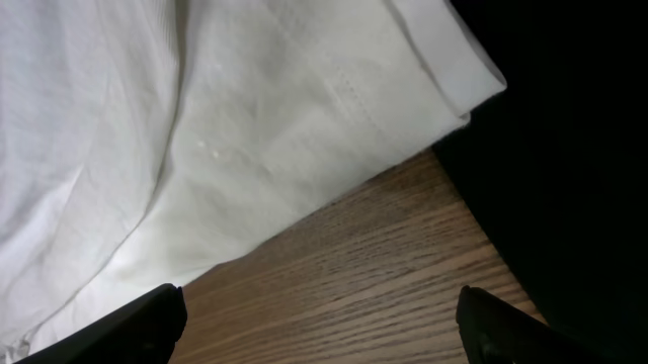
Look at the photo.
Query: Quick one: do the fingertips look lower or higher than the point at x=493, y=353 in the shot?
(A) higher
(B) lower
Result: (A)
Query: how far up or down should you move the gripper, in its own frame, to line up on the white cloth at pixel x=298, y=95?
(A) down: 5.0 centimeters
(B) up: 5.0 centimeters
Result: (B)
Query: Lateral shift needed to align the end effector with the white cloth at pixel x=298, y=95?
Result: left: 0.9 centimeters
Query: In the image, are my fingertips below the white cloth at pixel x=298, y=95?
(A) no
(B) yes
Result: (B)
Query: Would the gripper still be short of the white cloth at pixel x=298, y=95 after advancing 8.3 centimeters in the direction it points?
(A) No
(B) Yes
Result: (A)
